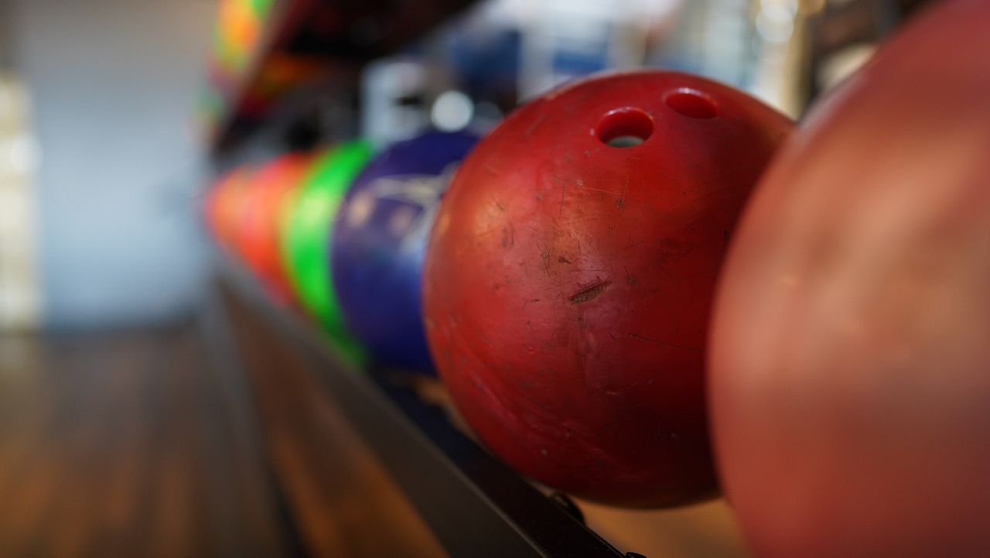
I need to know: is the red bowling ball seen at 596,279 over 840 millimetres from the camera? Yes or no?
No.
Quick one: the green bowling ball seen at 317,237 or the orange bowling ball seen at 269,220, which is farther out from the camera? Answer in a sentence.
The orange bowling ball is further away.
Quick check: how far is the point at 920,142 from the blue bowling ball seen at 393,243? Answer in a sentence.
I get 510 millimetres.
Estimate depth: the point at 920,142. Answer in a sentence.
It's 490 millimetres away.
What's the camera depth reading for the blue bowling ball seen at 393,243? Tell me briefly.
924 millimetres from the camera.
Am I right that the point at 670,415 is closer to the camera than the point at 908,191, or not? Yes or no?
No.
